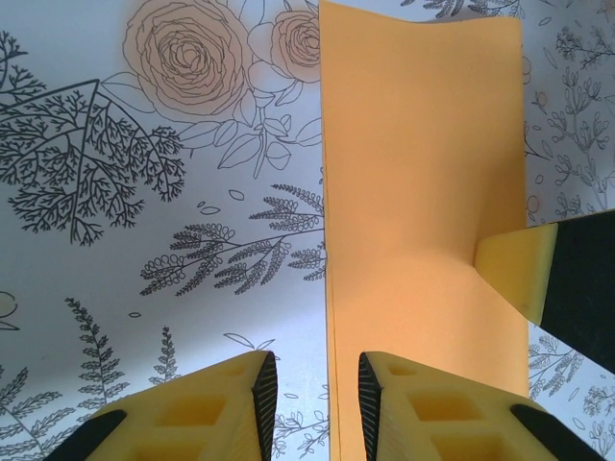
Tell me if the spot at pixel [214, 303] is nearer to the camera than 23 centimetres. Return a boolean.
true

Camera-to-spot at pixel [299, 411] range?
13.8 centimetres

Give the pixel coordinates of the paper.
[423, 173]

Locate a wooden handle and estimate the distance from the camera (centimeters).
I can't spot any wooden handle.

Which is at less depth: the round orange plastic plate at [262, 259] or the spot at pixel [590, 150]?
There isn't a round orange plastic plate in this view.

